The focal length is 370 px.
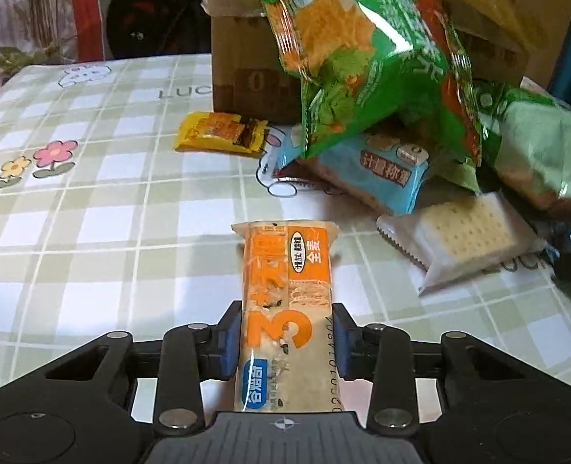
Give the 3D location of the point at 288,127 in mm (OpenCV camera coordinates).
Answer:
(3, -87, 297)

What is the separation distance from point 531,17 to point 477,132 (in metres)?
0.170

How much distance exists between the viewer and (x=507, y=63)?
0.829ft

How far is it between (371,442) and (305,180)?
0.715 feet

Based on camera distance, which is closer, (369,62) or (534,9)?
(369,62)

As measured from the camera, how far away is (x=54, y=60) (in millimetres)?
781

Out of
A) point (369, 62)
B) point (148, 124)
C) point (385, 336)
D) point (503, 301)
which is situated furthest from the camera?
point (148, 124)

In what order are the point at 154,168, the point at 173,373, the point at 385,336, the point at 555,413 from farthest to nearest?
the point at 154,168
the point at 385,336
the point at 173,373
the point at 555,413

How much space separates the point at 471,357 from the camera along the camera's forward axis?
8.4 cm

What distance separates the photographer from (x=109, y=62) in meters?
0.414

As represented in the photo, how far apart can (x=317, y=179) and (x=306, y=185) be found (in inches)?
0.42

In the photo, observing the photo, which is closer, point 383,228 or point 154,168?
point 383,228

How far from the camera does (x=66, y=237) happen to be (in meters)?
0.208

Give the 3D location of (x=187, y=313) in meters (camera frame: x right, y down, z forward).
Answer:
(-0.051, 0.042, 0.182)

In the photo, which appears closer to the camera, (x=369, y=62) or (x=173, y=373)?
(x=173, y=373)

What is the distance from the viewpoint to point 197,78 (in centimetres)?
37.6

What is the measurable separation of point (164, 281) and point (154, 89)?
252mm

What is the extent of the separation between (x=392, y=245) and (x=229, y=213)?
0.106 metres

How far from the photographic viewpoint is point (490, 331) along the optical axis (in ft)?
0.601

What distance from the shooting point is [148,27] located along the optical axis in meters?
1.104

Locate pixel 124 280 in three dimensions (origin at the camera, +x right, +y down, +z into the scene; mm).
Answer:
(-91, 27, 192)

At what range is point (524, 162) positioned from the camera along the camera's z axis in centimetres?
19.6

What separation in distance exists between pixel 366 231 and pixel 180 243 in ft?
0.383
